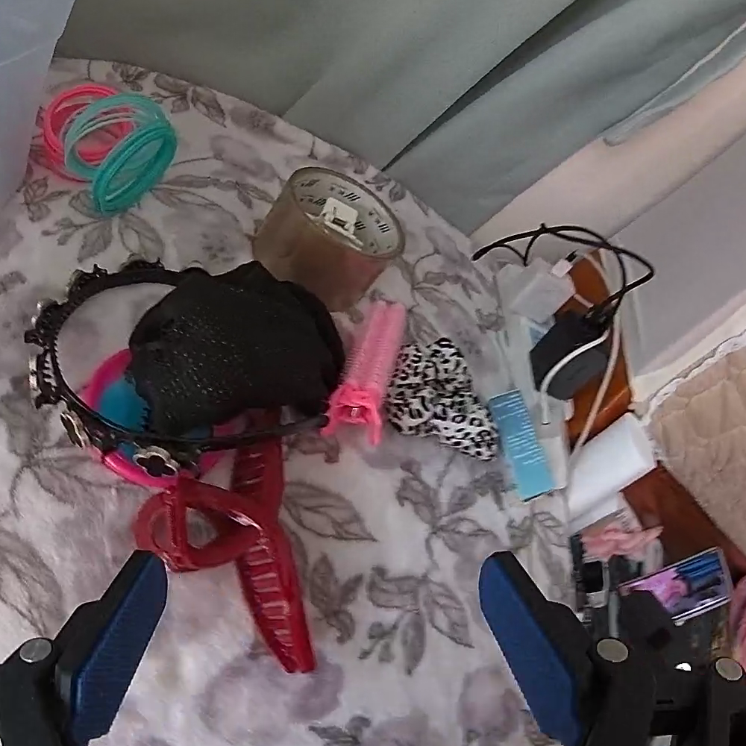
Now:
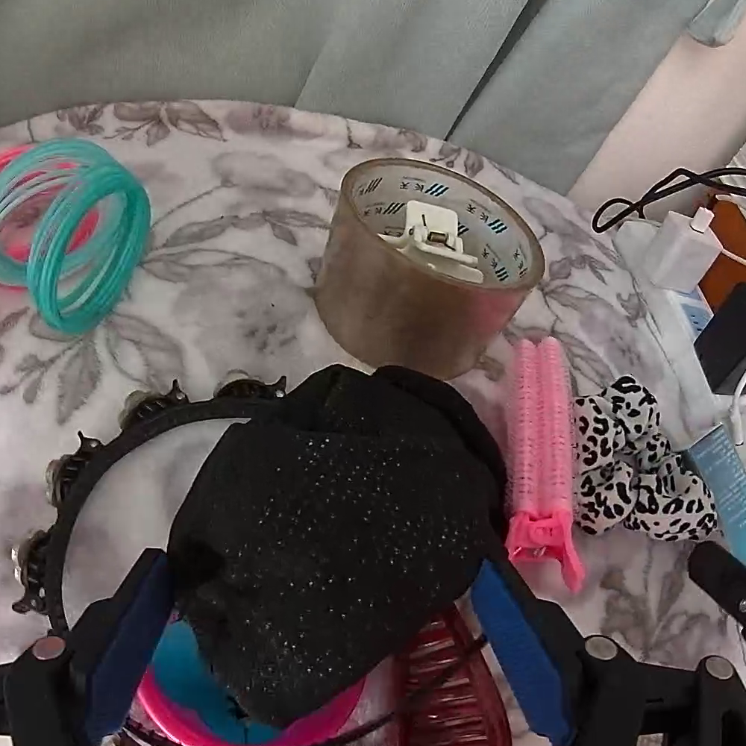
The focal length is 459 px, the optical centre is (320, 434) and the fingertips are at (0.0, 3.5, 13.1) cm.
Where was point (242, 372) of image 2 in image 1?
[199, 263]
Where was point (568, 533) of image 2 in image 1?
[375, 405]
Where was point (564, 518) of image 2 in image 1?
[374, 394]
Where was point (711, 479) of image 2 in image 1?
[501, 422]
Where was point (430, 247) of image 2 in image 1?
[332, 225]
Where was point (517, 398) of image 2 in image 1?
[364, 330]
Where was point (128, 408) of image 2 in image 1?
[128, 261]
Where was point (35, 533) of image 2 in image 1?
[50, 302]
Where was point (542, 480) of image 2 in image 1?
[366, 372]
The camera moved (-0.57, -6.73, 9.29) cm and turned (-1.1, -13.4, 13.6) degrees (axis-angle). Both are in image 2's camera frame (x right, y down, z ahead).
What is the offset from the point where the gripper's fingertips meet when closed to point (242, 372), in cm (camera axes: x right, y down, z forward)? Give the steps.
Same point in image 1: (199, 263)
Lens distortion: too large to triangulate
Depth by eye ~ 16.6 cm
Right of the camera = (x - centre x) * depth / focal length = (242 - 320) * 16.6 / 459 = -2.8 cm
Down from the camera = (y - centre y) * depth / focal length = (372 - 434) * 16.6 / 459 = -2.2 cm
From the fingertips = (right, down, depth) - fingertips = (-2.8, -2.2, 16.6) - (0.0, 3.5, 13.1) = (-2.8, -5.7, 3.5) cm
Between the fingers? no
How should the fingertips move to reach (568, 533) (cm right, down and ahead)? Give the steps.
Same point in image 1: (375, 405)
Lens distortion: too large to triangulate
Depth by eye ~ 13.5 cm
Right of the camera ~ 8.3 cm
Down from the camera ~ 3.3 cm
From the fingertips = (right, down, depth) - fingertips = (8.3, 3.3, 13.5) - (0.0, 3.5, 13.1) = (8.3, -0.2, 0.4) cm
Between the fingers? no
